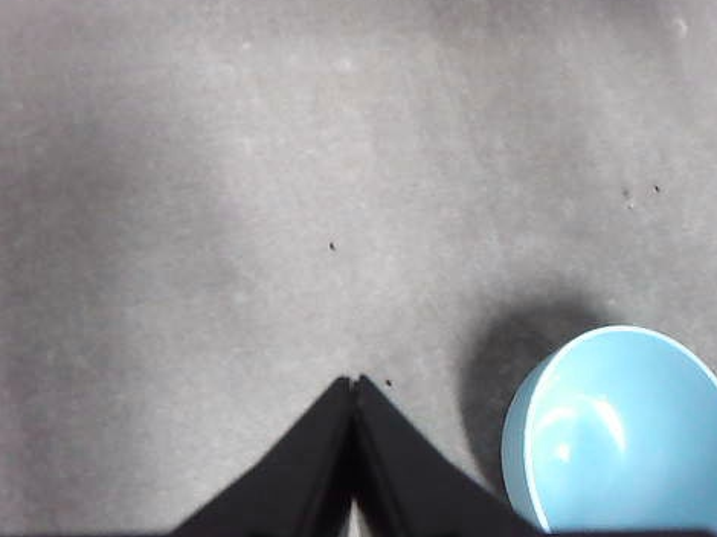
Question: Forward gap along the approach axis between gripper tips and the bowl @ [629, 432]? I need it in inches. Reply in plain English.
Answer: The along-axis distance from the fingertips to the bowl @ [629, 432] works out to 8.1 inches.

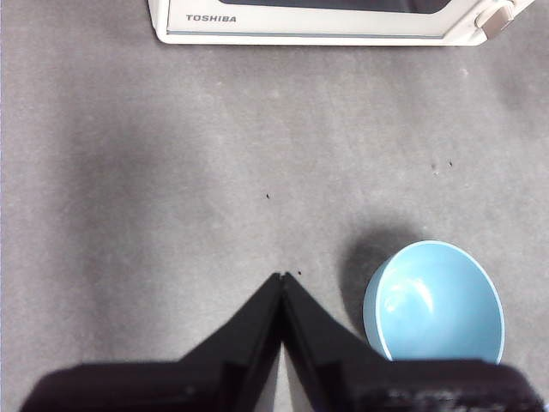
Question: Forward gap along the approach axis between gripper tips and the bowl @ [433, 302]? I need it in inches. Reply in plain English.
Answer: The along-axis distance from the fingertips to the bowl @ [433, 302] works out to 8.2 inches.

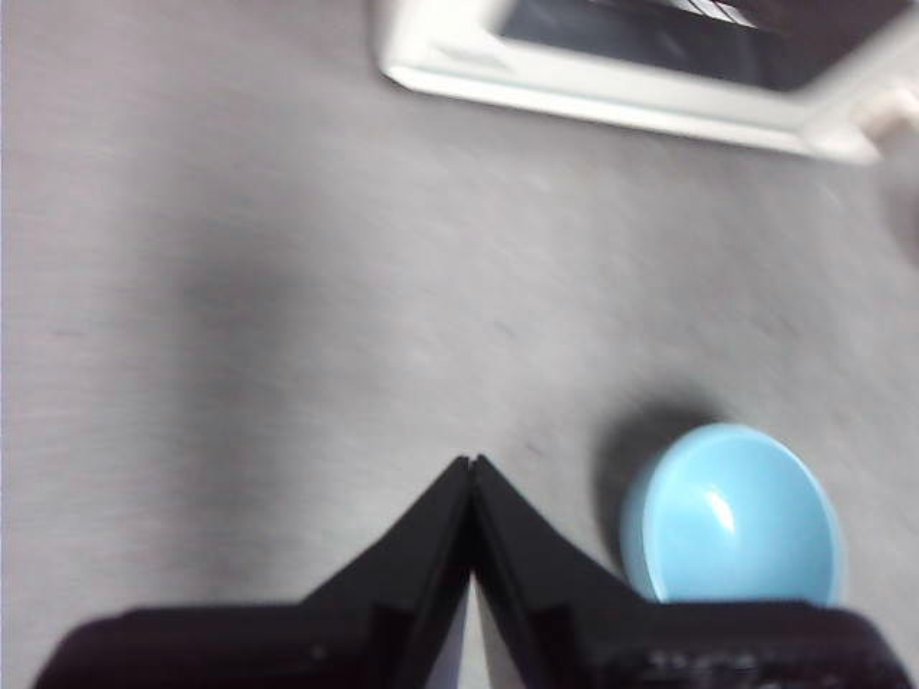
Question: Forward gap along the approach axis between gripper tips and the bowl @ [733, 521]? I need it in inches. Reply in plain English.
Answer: The along-axis distance from the fingertips to the bowl @ [733, 521] works out to 8.8 inches.

